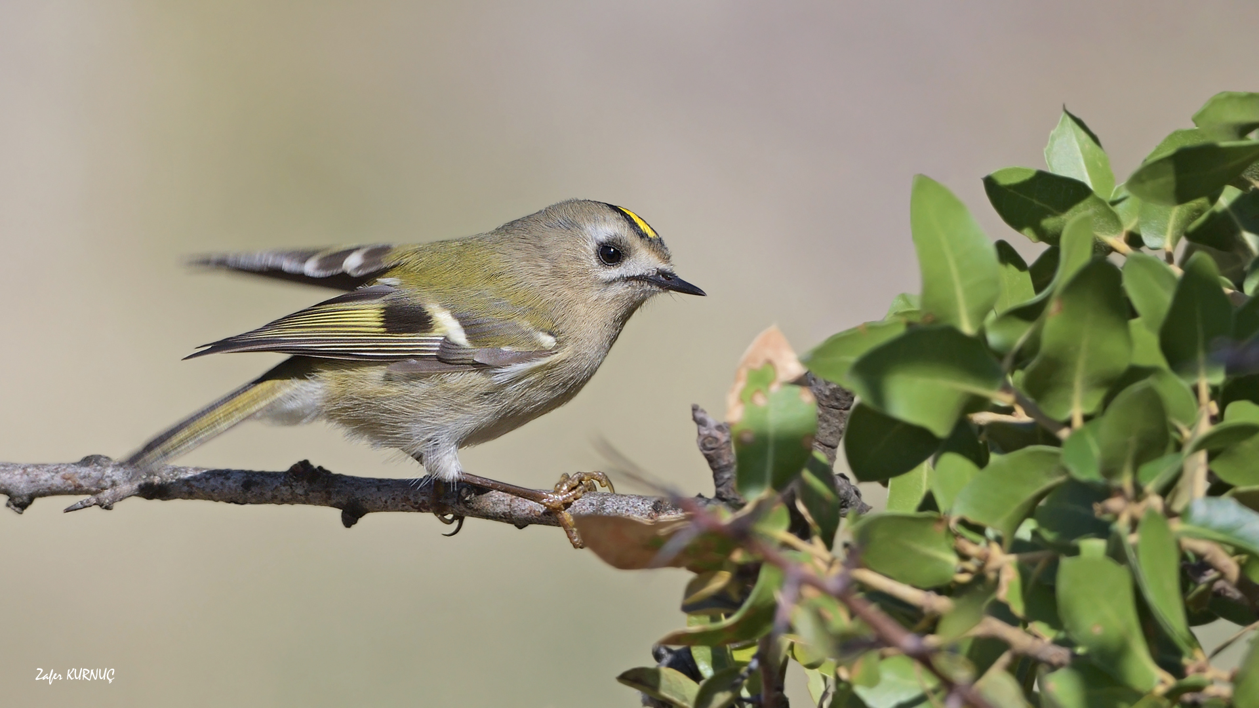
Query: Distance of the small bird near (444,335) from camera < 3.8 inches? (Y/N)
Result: N
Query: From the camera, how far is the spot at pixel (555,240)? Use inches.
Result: 8
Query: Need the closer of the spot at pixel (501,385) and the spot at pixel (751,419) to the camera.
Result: spot at pixel (751,419)
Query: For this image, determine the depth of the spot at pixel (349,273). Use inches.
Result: 8
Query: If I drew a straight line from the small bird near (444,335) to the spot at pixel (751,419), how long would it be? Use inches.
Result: 4
